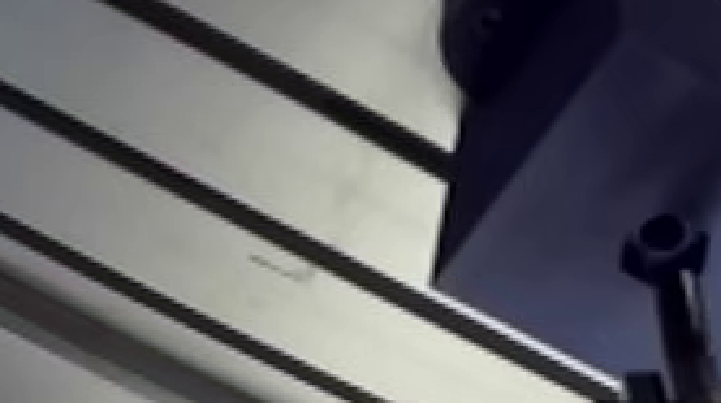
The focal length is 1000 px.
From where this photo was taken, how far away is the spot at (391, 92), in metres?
0.275m
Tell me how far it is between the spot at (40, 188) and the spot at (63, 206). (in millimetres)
10mm
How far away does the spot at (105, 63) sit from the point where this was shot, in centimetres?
28.4cm
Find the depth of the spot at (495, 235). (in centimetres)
20.9cm
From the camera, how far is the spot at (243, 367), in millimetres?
347mm
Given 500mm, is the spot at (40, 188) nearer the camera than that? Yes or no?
yes
